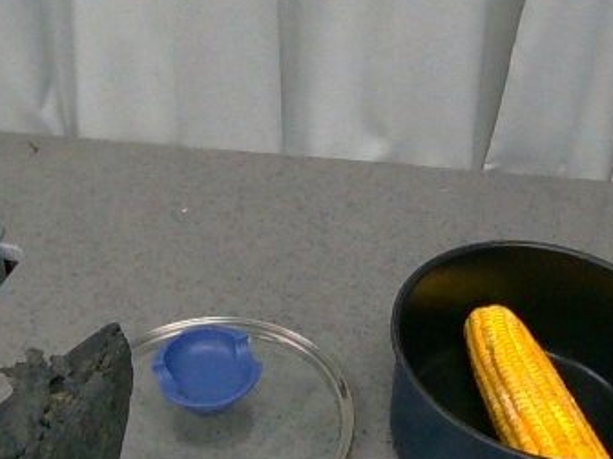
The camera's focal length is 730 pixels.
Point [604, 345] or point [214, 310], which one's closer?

point [604, 345]

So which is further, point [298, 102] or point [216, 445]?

point [298, 102]

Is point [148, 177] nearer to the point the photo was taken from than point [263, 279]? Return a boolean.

false

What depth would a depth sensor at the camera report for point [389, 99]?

674 mm

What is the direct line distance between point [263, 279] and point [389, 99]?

224 mm

